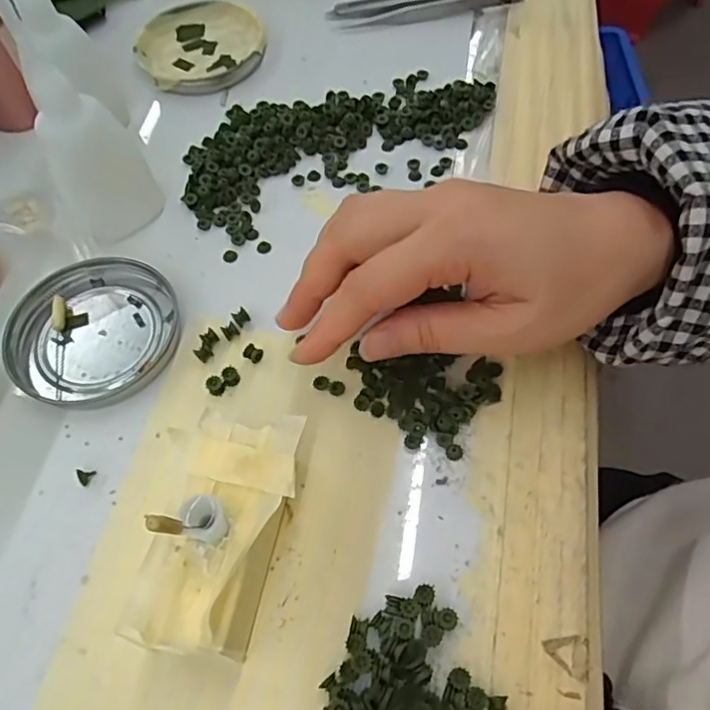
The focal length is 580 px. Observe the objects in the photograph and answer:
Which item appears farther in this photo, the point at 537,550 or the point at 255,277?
the point at 255,277

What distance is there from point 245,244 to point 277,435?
128 mm

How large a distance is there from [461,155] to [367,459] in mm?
188

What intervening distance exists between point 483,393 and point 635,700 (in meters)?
0.150

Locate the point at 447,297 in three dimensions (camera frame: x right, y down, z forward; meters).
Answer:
(0.037, -0.022, 0.232)

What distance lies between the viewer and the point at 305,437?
0.253 m

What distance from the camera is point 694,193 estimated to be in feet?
0.657

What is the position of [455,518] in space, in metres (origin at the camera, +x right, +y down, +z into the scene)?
(0.041, 0.067, 0.231)

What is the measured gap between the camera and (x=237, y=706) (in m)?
0.202

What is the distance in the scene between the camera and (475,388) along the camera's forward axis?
254 millimetres

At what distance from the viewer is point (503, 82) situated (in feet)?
1.174

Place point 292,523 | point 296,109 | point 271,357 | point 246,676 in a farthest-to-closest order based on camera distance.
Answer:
point 296,109 > point 271,357 > point 292,523 > point 246,676

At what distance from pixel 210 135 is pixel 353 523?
0.246 metres

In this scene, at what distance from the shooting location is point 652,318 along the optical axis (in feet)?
0.726

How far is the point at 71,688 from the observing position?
0.209 metres

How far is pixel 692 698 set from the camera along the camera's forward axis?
21.7 centimetres

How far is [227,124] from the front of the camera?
0.358 meters

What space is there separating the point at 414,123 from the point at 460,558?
244 mm

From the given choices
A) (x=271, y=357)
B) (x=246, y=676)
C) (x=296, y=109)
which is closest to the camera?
(x=246, y=676)

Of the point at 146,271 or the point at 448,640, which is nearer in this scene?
the point at 448,640

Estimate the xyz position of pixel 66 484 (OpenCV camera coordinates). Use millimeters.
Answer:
(-122, 55, 249)

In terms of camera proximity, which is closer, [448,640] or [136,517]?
[448,640]

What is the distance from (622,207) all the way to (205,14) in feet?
1.045
